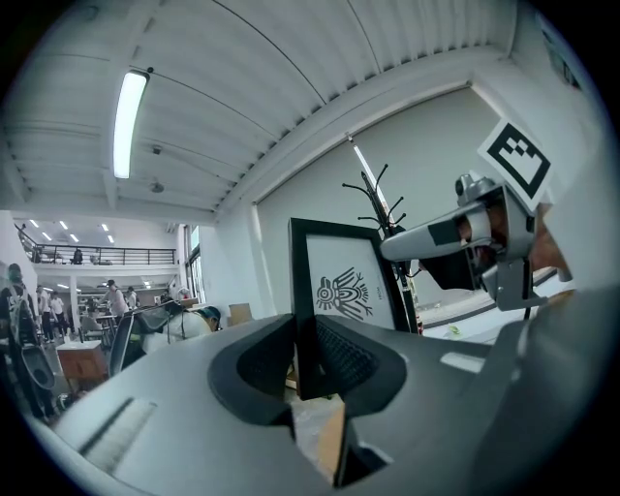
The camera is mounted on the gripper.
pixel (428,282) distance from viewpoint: 3.5 feet.
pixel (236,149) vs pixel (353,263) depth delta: 4.8 feet.
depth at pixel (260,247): 7.3 feet.
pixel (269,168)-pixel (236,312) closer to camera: Pixel (269,168).
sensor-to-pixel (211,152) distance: 4.9 feet.
